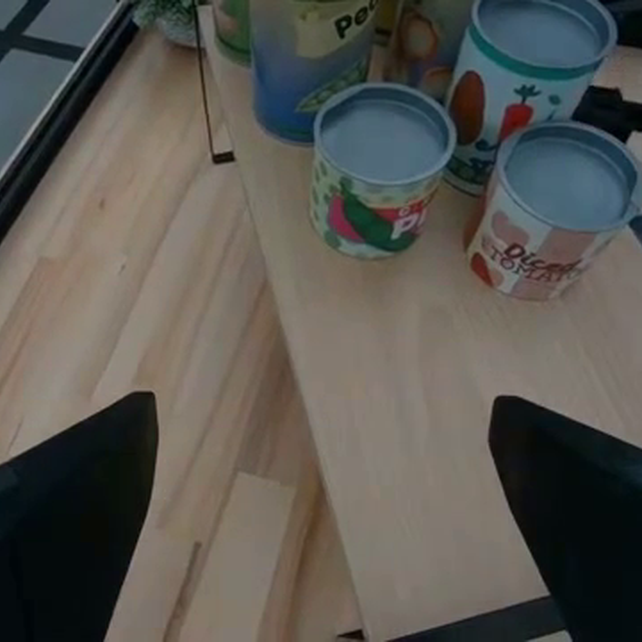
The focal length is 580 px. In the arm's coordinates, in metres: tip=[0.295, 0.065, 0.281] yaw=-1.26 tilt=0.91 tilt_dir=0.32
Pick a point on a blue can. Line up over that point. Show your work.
Blue can: at (312, 36)
Going straight down, the gripper lands at: (305, 611)
Error right in the picture ~ 0.002 m
Error up in the picture ~ 0.215 m
Picture right, in the arm's axes = (cos(yaw), sin(yaw)) = (cos(-1.26), sin(-1.26)) = (0.306, -0.952)
Picture up, in the arm's axes = (-sin(yaw), cos(yaw)) = (0.952, 0.306)
Move = error right * picture right + error up * picture up = 0.002 * (0.306, -0.952) + 0.215 * (0.952, 0.306) = (0.205, 0.064) m
Goal = tip + move = (0.295, 0.065) + (0.205, 0.064) = (0.500, 0.129) m
Distance to move = sqrt(0.205**2 + 0.064**2) = 0.215 m
Already lined up (within 0.02 m)? 0.215 >= 0.02, so no
